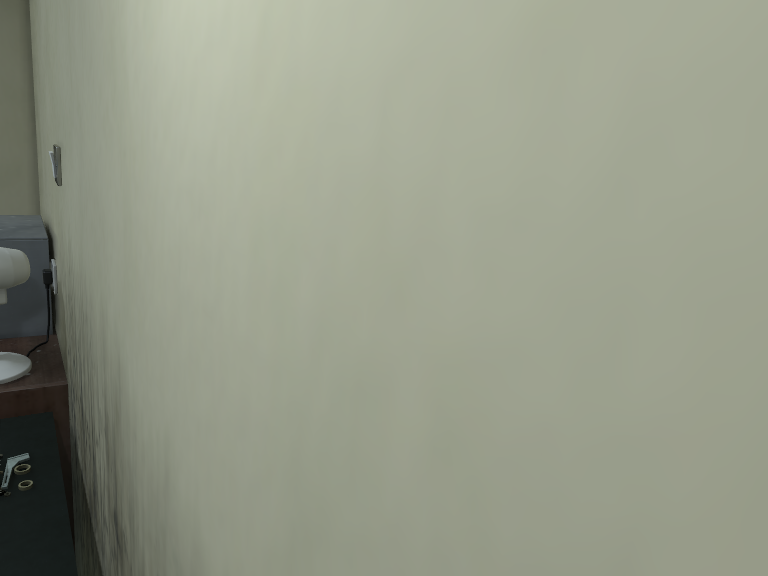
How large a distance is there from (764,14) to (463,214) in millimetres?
75

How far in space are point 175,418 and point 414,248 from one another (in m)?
0.344

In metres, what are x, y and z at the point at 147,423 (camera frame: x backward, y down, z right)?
(-0.548, 0.128, -0.224)

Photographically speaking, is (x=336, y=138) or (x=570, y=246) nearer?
(x=570, y=246)

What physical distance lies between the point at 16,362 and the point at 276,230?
1.544 meters

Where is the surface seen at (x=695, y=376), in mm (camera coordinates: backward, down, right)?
(-99, 15, 54)

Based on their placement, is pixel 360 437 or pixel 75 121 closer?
pixel 360 437

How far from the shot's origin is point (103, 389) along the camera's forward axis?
2.735ft

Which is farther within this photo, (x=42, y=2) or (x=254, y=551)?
(x=42, y=2)

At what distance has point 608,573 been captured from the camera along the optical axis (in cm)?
11.7

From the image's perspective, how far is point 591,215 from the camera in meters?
0.115

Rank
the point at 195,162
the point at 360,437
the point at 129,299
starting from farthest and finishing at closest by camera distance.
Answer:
the point at 129,299 > the point at 195,162 > the point at 360,437

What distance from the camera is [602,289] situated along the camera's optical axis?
0.375ft

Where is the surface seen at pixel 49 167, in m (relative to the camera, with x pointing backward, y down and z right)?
(-1.645, -0.343, -0.951)

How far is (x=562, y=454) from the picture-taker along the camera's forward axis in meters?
0.125

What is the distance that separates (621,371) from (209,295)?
0.280 meters

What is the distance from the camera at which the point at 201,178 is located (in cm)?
34.8

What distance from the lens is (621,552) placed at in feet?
0.373

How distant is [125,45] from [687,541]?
0.590m

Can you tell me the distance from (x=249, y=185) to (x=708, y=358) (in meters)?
0.226

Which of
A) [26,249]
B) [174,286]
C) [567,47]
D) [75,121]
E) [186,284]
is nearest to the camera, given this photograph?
[567,47]

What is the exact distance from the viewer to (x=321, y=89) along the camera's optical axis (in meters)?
0.210

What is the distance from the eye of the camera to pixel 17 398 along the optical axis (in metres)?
1.401
